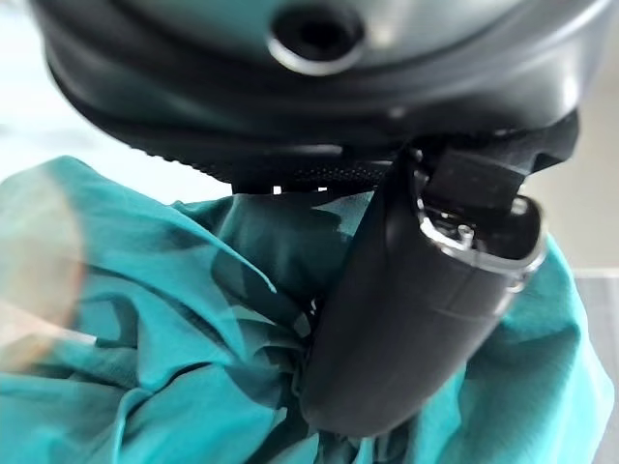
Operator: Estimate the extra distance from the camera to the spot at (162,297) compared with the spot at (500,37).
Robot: 0.042 metres.
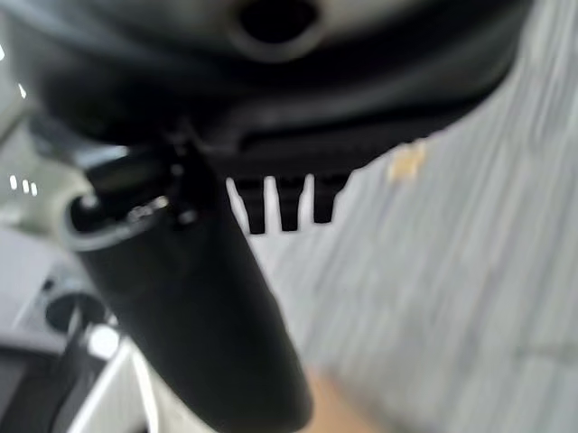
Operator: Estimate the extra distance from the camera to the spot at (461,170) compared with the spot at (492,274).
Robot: 0.195 metres.
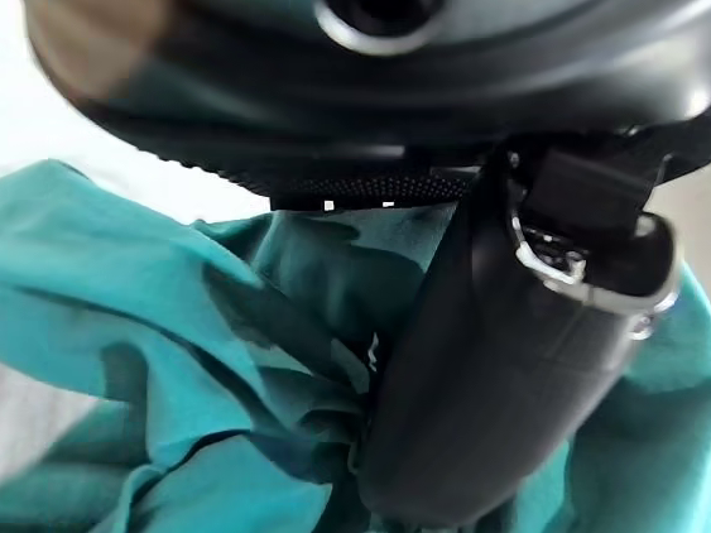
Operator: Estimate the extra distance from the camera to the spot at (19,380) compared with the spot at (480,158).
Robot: 0.029 metres.
